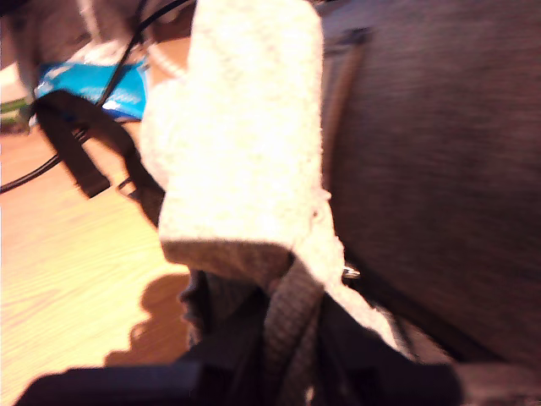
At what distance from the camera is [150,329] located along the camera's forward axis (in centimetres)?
32.7

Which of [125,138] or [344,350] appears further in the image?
[125,138]

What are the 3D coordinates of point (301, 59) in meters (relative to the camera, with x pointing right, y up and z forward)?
(0.007, 0.041, 0.105)

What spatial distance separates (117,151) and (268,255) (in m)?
0.35

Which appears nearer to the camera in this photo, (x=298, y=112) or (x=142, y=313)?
(x=298, y=112)

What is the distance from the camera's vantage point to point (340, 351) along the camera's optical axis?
0.279 feet

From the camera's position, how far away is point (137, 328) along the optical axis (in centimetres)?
32.6

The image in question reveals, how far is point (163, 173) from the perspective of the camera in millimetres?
111

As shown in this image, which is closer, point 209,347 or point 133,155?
point 209,347

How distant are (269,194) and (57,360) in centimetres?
30.3

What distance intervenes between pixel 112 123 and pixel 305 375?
1.231 feet

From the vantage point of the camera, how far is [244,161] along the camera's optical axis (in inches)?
3.99

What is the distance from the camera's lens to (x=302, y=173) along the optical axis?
0.10 m

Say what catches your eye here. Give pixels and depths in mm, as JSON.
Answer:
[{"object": "dark strap", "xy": [73, 143], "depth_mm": 381}, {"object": "socks", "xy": [241, 143], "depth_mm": 103}]

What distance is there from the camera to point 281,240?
0.302 feet

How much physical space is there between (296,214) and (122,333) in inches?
11.20

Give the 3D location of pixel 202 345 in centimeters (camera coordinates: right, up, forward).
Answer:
(-1.7, -3.2, 8.8)

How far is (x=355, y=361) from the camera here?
79 mm
